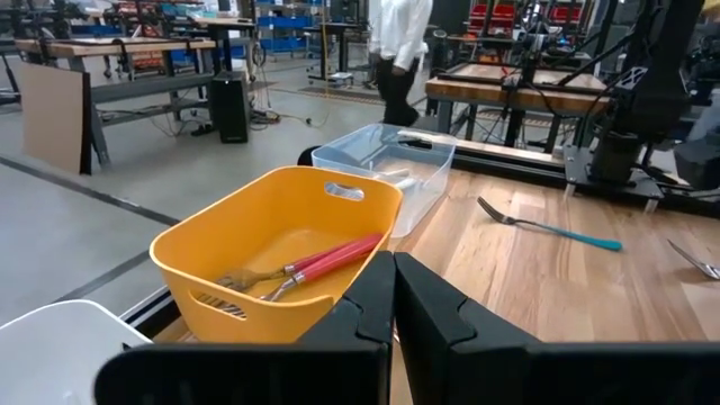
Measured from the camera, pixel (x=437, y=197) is 0.523 m away.
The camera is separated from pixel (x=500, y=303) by 0.339 m.
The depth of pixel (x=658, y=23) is 0.462 m.
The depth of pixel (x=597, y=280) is 0.374 m.
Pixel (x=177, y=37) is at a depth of 3.438 m.
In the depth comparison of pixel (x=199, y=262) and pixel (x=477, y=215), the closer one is pixel (x=199, y=262).
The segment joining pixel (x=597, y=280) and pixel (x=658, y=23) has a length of 0.351 m.
